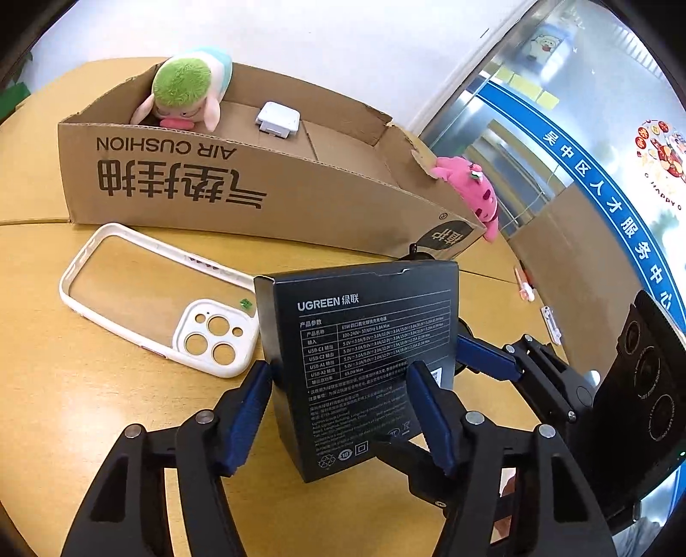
Which is nearest the camera out of the point at (490, 256) and the point at (157, 426)? point at (157, 426)
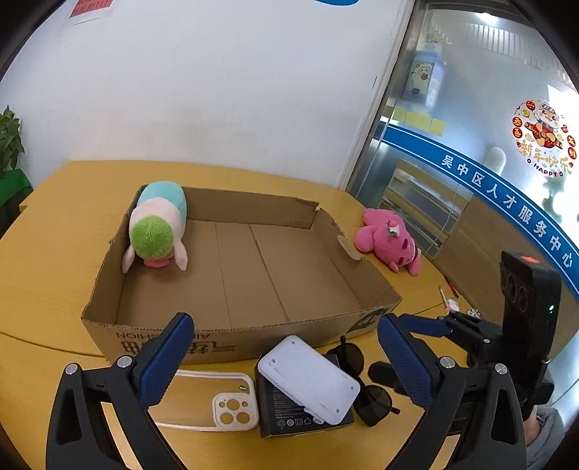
Which is nearest the camera out of the point at (477, 265) and the point at (424, 141)? point at (477, 265)
